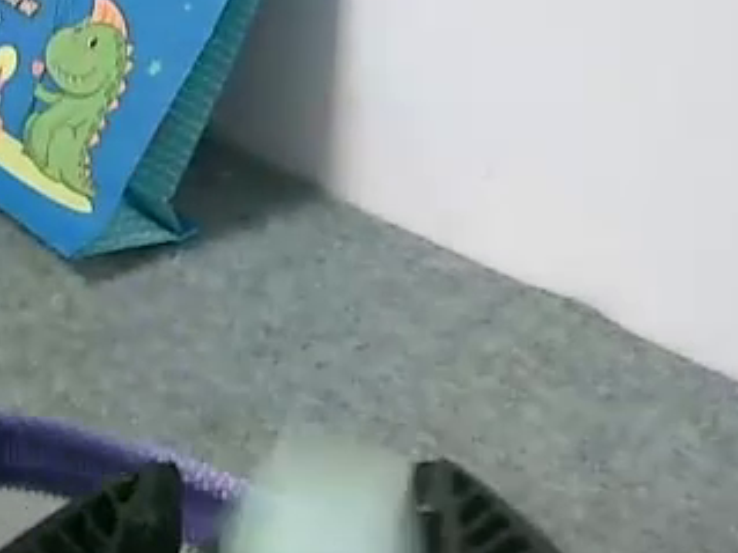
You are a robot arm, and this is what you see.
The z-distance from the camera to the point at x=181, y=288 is 0.533 meters.
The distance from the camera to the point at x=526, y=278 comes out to 0.552 meters.
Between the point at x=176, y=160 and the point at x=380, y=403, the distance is 0.177 meters.
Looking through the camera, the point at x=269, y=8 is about 0.602 meters away.
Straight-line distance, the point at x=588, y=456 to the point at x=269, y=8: 0.317 meters.
